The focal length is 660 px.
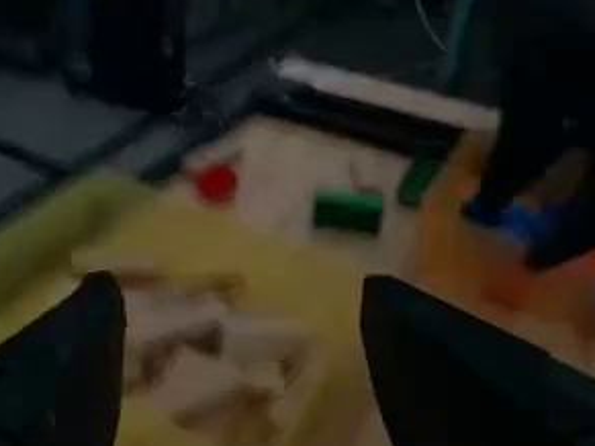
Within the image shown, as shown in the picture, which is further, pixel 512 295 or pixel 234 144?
pixel 234 144

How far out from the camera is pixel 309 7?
3809mm

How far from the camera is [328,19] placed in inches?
146.48

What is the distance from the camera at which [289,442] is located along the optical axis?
0.391 metres

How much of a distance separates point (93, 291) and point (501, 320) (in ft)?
1.653

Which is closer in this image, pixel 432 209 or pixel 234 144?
pixel 432 209

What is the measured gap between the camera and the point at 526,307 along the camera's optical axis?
563 millimetres

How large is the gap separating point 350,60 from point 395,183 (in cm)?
266.5

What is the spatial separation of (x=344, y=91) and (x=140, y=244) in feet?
1.419

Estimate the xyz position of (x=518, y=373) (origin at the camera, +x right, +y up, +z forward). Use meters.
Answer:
(0.023, -0.016, 0.077)

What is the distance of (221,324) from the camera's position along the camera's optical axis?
44.7 centimetres

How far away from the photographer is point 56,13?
2.639 meters

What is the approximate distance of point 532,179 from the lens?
401 millimetres

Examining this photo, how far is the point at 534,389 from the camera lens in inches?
2.87

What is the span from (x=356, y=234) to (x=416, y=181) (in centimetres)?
9.8

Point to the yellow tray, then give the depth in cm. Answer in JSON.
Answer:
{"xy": [13, 275], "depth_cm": 48.3}

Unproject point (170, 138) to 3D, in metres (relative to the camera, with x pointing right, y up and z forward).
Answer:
(-0.487, 0.324, 2.483)

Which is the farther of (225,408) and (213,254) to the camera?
(213,254)
